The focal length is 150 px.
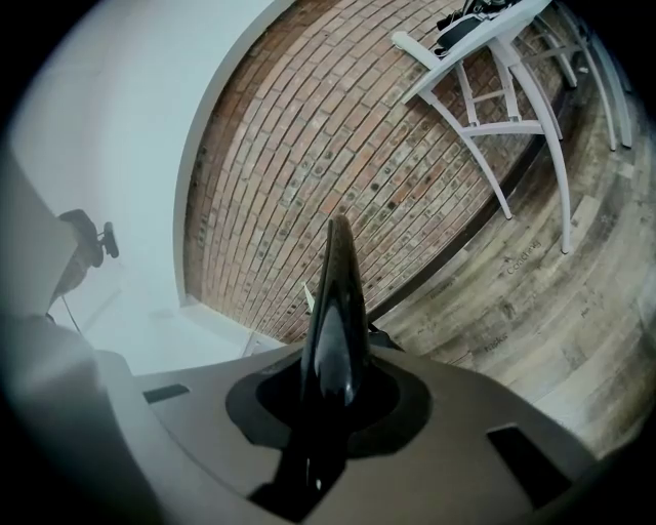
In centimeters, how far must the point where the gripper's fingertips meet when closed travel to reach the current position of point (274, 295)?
98.8

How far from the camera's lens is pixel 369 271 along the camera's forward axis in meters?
0.847

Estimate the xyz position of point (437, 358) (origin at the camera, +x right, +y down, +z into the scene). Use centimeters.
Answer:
(47.6, 42.3, 55.7)

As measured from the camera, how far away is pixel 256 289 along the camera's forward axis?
98.5 centimetres

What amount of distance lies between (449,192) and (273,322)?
143.6 cm

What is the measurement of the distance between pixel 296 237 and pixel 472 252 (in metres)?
0.918

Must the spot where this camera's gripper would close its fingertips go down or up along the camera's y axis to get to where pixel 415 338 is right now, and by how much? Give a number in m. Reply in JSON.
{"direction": "down", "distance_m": 0.337}

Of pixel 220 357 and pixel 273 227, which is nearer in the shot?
pixel 273 227

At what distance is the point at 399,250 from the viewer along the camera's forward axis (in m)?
0.767

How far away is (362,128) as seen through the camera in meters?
0.484

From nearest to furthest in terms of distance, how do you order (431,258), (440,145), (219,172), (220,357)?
(440,145) → (219,172) → (431,258) → (220,357)

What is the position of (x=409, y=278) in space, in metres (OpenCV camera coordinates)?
(0.461, 0.080, 0.860)

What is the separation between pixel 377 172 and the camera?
575mm

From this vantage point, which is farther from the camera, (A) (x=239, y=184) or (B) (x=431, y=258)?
(B) (x=431, y=258)

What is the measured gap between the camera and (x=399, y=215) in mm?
668

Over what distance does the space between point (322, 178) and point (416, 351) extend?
93.0 cm

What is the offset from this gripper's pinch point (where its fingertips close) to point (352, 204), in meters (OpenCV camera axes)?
(0.097, -0.321, 0.551)

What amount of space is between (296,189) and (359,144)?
32.3 cm

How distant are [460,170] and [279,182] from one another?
2.716 feet

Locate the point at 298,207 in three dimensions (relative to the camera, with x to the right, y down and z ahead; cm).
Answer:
(-15.1, -26.3, 67.8)

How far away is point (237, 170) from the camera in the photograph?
588 mm

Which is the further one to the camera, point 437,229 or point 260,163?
point 437,229

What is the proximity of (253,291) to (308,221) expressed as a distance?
0.644 meters

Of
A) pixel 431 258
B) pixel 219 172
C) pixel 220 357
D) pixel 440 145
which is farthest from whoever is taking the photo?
pixel 220 357

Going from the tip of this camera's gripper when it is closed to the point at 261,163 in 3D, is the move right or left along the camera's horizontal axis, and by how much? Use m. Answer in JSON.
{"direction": "left", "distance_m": 0.299}

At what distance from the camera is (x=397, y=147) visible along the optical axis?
0.510 m

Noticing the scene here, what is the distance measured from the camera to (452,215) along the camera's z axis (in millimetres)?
638
